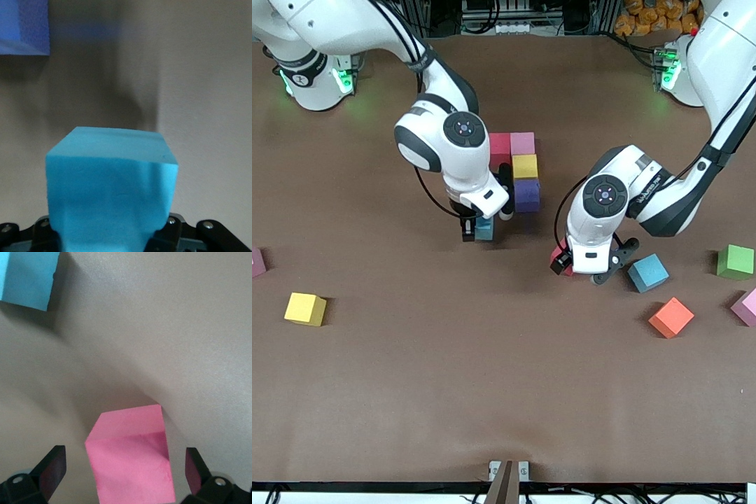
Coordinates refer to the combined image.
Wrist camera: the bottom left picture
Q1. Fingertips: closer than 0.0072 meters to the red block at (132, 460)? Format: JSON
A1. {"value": false}

